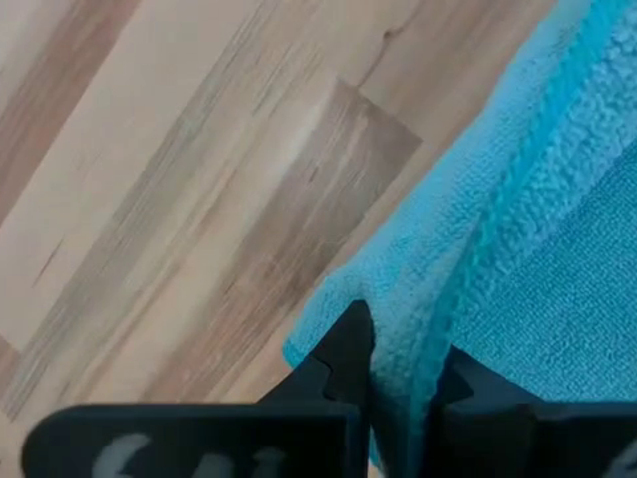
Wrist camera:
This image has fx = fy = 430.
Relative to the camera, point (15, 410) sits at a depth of 8.0 inches.
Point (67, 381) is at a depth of 7.7 inches.
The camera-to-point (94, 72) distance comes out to 7.4 inches.
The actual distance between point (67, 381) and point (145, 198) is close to 3.6 inches.
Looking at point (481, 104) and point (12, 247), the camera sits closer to point (481, 104).
